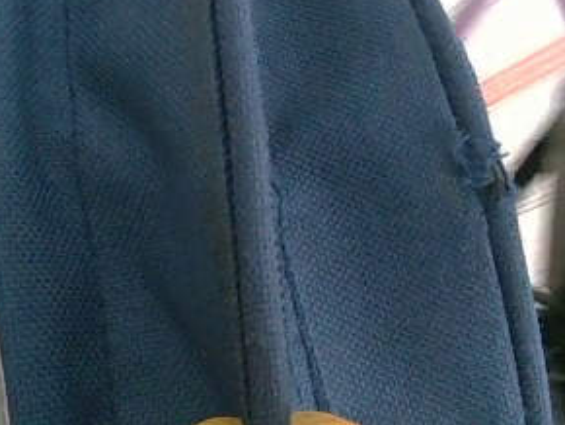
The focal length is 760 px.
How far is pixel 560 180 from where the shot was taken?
185 millimetres

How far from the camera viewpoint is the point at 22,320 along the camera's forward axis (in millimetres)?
114

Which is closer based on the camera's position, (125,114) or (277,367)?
(277,367)

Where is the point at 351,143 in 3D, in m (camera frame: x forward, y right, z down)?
(0.124, 0.011, -0.011)

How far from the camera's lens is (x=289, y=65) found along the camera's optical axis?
0.418 ft

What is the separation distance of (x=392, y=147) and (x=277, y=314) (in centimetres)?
4.6

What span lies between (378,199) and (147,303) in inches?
1.56

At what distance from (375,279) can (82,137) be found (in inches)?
2.04

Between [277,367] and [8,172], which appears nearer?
[277,367]

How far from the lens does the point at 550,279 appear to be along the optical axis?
20.0 cm

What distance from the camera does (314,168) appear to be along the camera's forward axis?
0.124 metres

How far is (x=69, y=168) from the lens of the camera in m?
0.121

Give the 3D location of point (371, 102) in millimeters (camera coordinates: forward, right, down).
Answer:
(124, 14, -18)

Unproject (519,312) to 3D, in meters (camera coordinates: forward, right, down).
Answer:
(0.114, 0.035, 0.015)

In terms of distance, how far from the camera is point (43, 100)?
124 millimetres

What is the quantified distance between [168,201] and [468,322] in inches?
1.90

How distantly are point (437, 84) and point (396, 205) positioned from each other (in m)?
0.020

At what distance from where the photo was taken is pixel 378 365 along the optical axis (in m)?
0.117

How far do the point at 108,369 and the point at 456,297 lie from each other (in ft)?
0.177

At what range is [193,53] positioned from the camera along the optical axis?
0.102 meters
